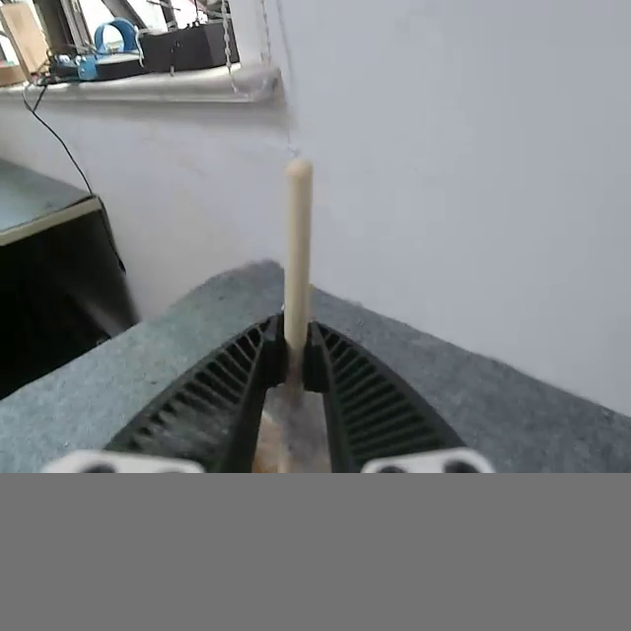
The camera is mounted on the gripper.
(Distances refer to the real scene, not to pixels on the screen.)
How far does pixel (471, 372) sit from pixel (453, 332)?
5.0 cm
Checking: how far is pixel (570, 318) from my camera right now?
35.0 cm
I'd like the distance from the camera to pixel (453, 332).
43.9 cm
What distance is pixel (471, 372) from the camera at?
39.7 cm
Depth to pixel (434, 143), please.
37.4 cm
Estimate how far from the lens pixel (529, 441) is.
33.6 cm
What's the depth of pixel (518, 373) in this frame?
38.7 cm
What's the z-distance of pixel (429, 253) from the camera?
42.4 cm
